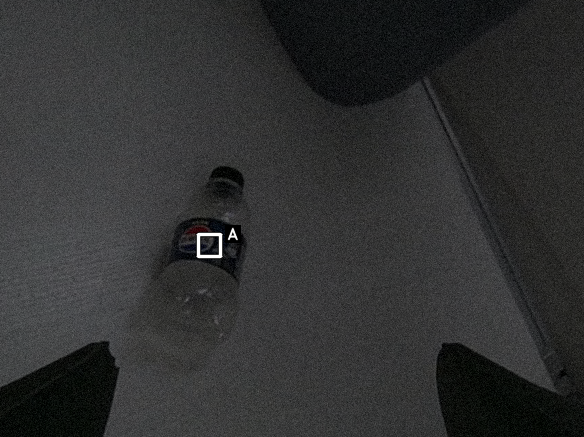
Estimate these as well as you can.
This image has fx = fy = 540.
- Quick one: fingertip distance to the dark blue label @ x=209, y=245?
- approximately 24.9 cm
